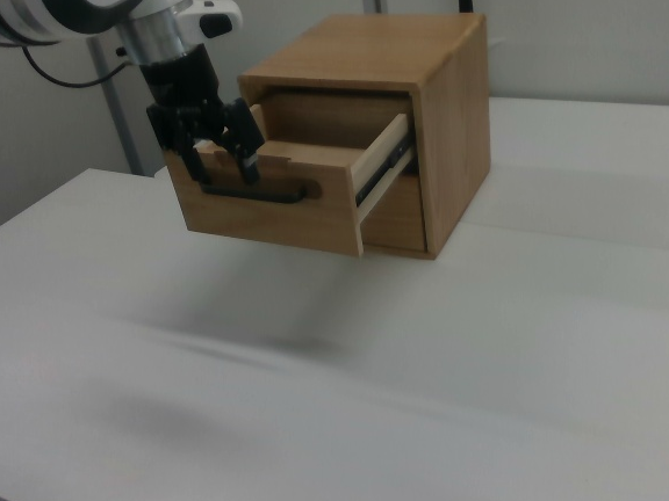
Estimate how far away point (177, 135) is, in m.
0.836
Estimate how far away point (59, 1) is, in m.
0.622
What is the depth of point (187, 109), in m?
0.807
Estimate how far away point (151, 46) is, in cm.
73.1
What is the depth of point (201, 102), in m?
0.787
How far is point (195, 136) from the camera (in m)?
0.829
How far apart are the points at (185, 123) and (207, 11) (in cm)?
13.7
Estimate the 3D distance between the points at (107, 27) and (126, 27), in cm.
6.0
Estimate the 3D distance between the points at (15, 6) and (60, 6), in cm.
5.2
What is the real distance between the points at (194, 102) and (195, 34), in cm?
7.4
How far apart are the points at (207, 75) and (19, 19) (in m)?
0.194
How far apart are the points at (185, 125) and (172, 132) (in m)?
0.070
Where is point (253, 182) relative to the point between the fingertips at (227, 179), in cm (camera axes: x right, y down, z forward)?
3.8, 0.7, -3.1
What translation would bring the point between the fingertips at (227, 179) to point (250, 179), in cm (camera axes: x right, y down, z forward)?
3.5, 0.3, -3.6
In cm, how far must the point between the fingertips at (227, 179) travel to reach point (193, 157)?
5.3
